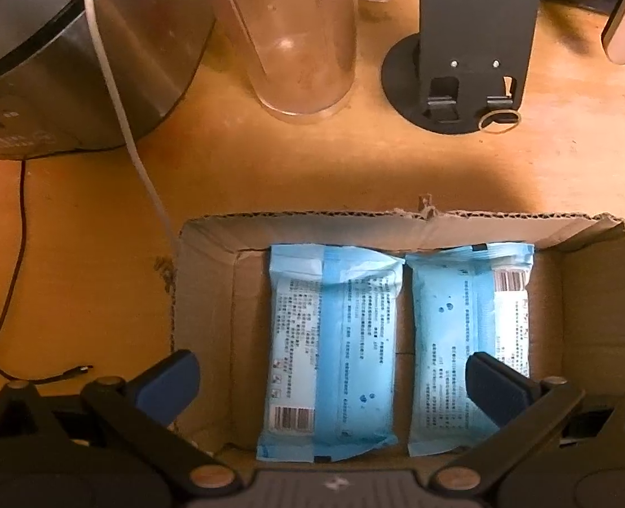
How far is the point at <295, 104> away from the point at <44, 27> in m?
Somewhere around 0.159 m.
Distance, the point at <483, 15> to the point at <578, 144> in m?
I get 0.140 m.
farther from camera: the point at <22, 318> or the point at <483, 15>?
The more distant is the point at <22, 318>.
